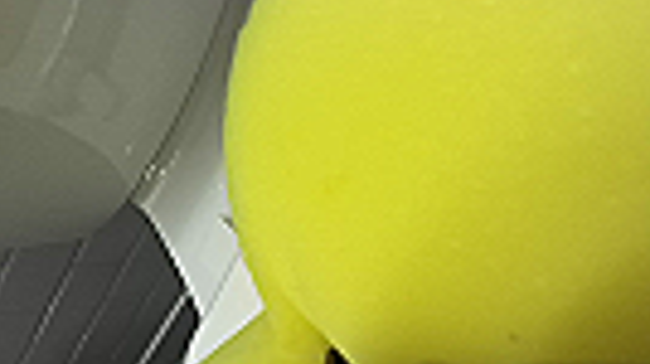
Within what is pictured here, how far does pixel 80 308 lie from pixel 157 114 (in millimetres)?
515

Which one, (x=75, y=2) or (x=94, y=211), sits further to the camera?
(x=94, y=211)

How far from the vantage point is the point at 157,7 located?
0.226 meters

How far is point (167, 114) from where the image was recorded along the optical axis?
265mm

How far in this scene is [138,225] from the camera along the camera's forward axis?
601mm

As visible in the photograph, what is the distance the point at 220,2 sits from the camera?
0.246m

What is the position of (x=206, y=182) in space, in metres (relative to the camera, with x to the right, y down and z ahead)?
(-0.077, 0.000, 0.271)

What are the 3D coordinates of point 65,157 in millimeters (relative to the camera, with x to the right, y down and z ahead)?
(-154, -14, 241)

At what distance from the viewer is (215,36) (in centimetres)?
25.5

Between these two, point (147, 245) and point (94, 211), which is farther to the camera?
point (147, 245)

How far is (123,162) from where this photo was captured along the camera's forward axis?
0.268 metres

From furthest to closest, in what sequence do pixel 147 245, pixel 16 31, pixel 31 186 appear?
1. pixel 147 245
2. pixel 31 186
3. pixel 16 31

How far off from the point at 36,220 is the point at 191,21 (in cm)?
16.3

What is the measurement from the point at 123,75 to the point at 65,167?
67 millimetres

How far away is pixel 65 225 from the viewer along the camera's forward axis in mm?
284

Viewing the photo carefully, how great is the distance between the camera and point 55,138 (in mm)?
230

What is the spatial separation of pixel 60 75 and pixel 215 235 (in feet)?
0.414
